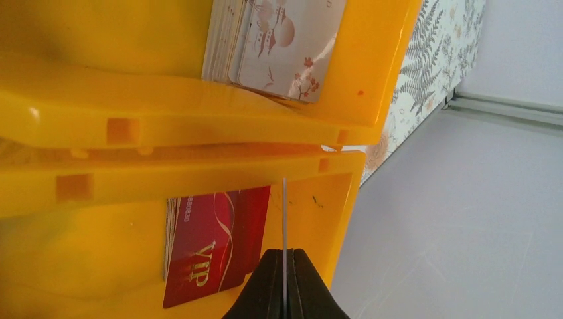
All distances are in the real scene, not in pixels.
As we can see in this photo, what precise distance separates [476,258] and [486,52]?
0.310 meters

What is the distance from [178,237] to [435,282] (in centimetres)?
27.0

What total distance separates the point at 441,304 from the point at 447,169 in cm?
19.0

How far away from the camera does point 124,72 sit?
0.412ft

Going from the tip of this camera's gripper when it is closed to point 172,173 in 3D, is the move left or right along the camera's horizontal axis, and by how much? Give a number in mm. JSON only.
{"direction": "left", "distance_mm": 31}

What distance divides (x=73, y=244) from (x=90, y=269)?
1.8 cm

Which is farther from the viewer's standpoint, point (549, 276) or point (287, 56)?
point (549, 276)

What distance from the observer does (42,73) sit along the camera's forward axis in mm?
84

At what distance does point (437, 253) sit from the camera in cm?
31.3

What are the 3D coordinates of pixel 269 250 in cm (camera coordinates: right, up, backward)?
(-0.4, -2.8, -8.9)

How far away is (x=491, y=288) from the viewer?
274 mm

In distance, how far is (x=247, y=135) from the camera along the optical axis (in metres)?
0.090

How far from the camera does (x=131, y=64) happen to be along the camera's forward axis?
12.7 cm

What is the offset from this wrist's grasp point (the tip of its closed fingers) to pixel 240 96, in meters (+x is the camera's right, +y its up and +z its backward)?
(-0.018, 0.059, -0.016)

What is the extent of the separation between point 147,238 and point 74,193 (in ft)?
0.355

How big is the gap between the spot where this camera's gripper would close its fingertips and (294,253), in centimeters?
1.1

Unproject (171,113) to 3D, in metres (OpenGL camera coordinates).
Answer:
(-0.028, 0.012, -0.071)

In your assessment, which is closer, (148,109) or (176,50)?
(148,109)

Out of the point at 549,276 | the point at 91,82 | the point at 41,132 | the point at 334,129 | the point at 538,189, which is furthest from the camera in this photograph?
the point at 538,189

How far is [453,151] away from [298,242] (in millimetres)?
348

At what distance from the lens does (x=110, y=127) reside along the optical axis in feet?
0.208

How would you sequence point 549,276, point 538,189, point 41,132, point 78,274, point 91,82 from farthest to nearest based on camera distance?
point 538,189 > point 549,276 > point 78,274 > point 91,82 > point 41,132

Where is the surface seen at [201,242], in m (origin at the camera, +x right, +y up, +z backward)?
(-0.045, -0.044, -0.157)

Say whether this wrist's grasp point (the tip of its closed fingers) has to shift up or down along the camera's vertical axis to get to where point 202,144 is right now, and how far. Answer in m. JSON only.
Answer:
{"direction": "up", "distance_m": 0.039}

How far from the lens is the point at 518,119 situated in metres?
0.420

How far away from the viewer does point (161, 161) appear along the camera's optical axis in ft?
0.247
